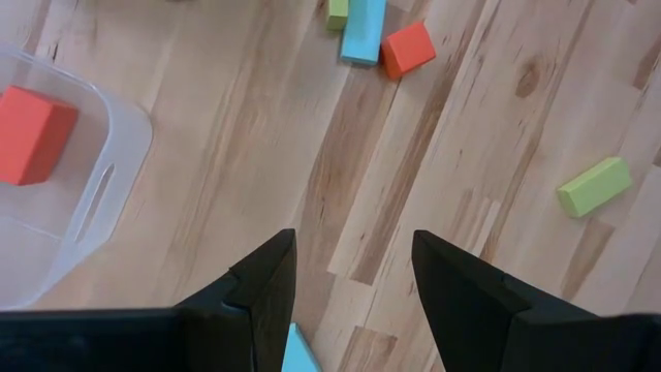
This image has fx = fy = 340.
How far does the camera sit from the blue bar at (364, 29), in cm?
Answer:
26.1 cm
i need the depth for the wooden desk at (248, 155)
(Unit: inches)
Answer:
10.8 in
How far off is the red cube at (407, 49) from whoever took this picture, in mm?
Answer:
252 mm
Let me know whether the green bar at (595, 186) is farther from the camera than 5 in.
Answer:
yes
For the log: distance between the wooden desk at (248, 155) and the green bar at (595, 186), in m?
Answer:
0.313 m
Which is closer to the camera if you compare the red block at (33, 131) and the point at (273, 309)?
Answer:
the point at (273, 309)
